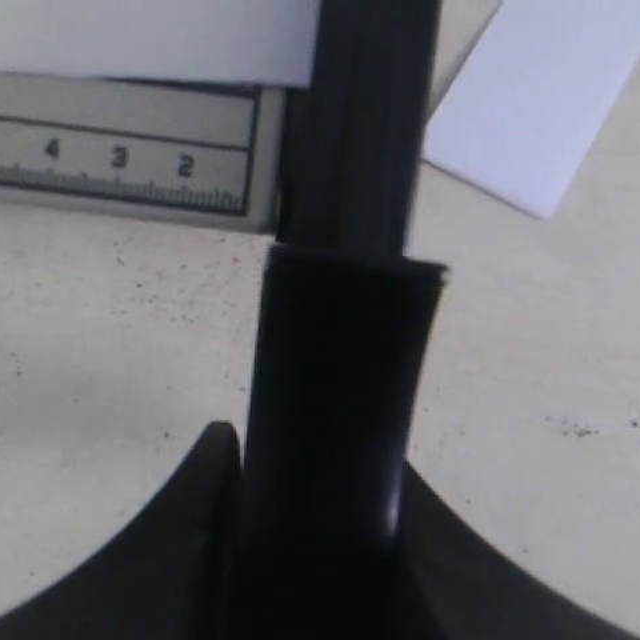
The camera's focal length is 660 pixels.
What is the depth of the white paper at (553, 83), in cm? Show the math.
Physical size ~ 3.0 cm
Opposite edges: (479, 42), (607, 113)
Size in pixels = sqrt((607 - 479)**2 + (113 - 42)**2) = 146 px
Distance from the camera = focal length * physical size / size in pixels = 660 * 3.0 / 146 = 13.6 cm
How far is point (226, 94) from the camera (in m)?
0.099
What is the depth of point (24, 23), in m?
0.098
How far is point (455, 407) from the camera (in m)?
0.144
